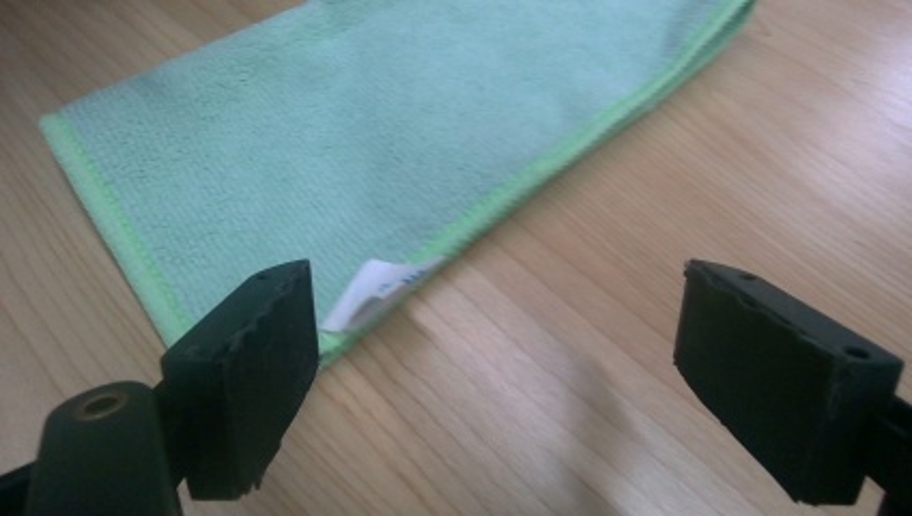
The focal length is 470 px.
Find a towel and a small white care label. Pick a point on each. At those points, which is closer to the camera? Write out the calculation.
Towel: pixel (336, 140), depth: about 16.2 cm
Small white care label: pixel (383, 280), depth: about 12.7 cm
Comparison: 12.7 < 16.2
Answer: small white care label
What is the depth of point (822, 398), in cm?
6.3
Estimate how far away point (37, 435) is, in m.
0.11
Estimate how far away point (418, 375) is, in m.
0.12
